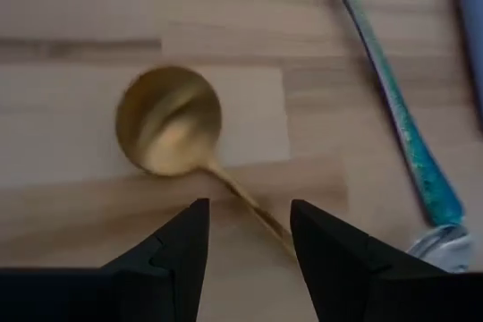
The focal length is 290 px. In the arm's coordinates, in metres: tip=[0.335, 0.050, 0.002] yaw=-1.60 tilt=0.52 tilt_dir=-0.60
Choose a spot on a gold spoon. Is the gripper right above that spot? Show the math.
Gold spoon: pixel (168, 115)
Where the gripper would land: (244, 211)
Offset right in the picture ≈ -0.032 m
Offset up in the picture ≈ 0.036 m
Picture right, in the arm's axes = (cos(yaw), sin(yaw)) = (cos(-1.60), sin(-1.60)) = (-0.029, -1.000)
Picture up, in the arm's axes = (-sin(yaw), cos(yaw)) = (1.000, -0.029)
Move = offset right * picture right + offset up * picture up = -0.032 * (-0.029, -1.000) + 0.036 * (1.000, -0.029) = (0.037, 0.031) m
Target = tip + move = (0.335, 0.050) + (0.037, 0.031) = (0.372, 0.081) m
Length of the move = sqrt(0.037^2 + 0.031^2) = 0.048 m
Lined up (within 0.02 m)? 0.048 >= 0.02, so no
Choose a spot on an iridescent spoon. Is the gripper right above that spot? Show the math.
Iridescent spoon: pixel (451, 245)
Where the gripper would land: (244, 211)
Offset right in the picture ≈ 0.107 m
Offset up in the picture ≈ -0.019 m
Picture right, in the arm's axes = (cos(yaw), sin(yaw)) = (cos(-1.60), sin(-1.60)) = (-0.029, -1.000)
Picture up, in the arm's axes = (-sin(yaw), cos(yaw)) = (1.000, -0.029)
Move = offset right * picture right + offset up * picture up = 0.107 * (-0.029, -1.000) + (-0.019) * (1.000, -0.029) = (-0.022, -0.106) m
Target = tip + move = (0.335, 0.050) + (-0.022, -0.106) = (0.313, -0.056) m
Length of the move = sqrt((-0.022)^2 + (-0.106)^2) = 0.108 m
Lined up (within 0.02 m)? 0.108 >= 0.02, so no
